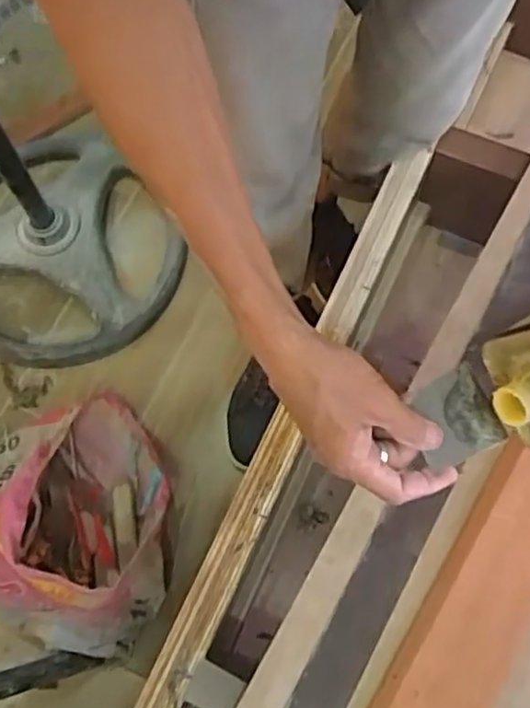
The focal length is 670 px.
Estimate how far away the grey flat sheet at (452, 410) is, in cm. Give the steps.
Opposite edges: (431, 382), (471, 457)
Actual size ~ 5.8 cm
Apparent size = sqrt((471 - 431)**2 + (457 - 382)**2) = 85 px
Distance from the camera = focal length * actual size / apparent size = 670 * 5.8 / 85 = 45.7 cm
